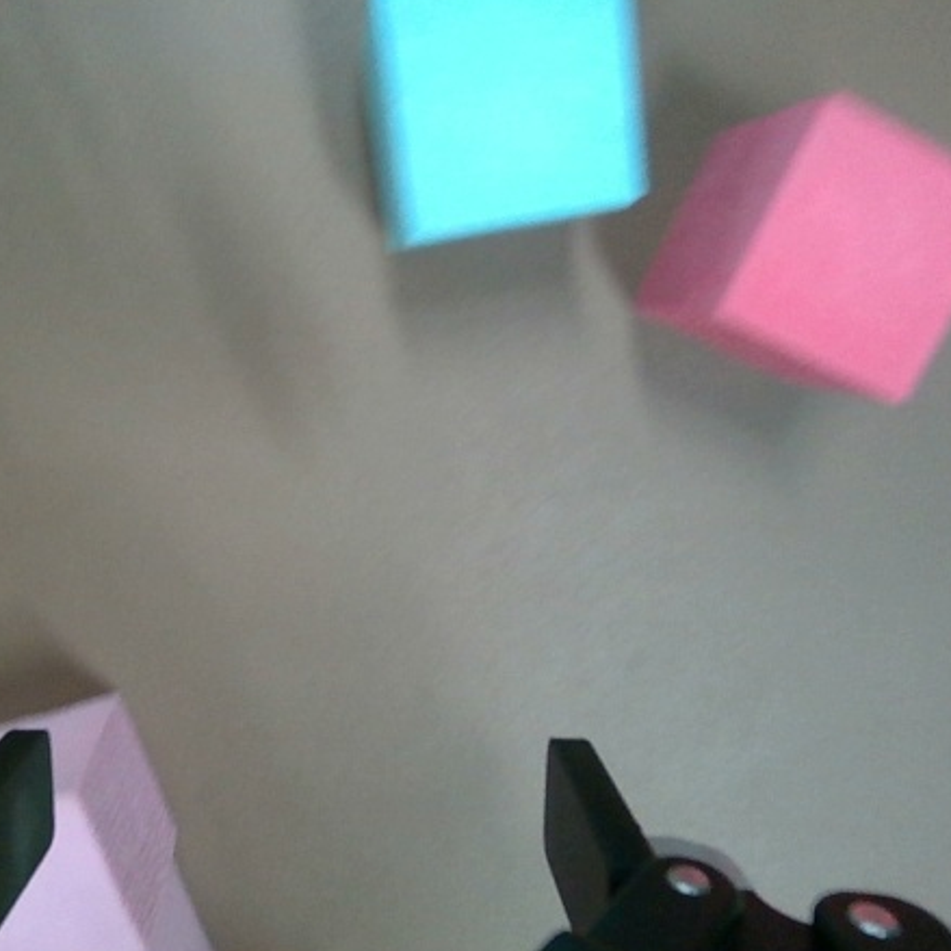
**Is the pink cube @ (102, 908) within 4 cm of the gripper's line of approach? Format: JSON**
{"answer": false}

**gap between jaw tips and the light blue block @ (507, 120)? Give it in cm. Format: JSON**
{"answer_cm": 15.8}

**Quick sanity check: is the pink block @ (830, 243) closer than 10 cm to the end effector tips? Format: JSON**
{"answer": false}

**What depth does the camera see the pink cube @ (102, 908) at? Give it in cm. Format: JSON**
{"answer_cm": 24.6}

